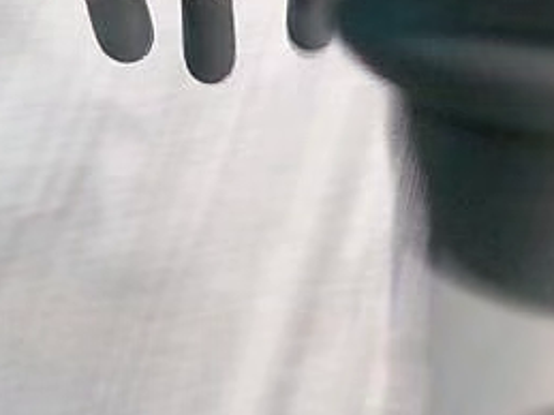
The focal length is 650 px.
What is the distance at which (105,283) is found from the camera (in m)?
0.531

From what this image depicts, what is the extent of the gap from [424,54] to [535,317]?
75 millimetres

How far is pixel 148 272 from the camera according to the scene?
0.549 m

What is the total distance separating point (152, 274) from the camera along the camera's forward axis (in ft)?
1.809

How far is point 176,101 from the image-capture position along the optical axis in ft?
1.835

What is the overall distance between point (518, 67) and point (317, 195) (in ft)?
1.744

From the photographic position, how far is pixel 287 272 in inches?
24.41

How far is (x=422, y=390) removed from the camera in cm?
70.4

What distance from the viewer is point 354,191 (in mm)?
662

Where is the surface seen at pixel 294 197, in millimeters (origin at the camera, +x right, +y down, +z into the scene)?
(16, -10, 624)

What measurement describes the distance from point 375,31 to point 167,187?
463 mm

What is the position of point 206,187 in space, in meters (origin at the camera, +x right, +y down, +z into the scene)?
(-0.064, -0.019, 0.576)

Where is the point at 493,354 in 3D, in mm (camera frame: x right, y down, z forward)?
(54, 36, 167)

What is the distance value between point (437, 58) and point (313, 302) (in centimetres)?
54.1

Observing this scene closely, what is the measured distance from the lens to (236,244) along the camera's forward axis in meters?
0.592

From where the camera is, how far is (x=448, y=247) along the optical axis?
14.2 centimetres
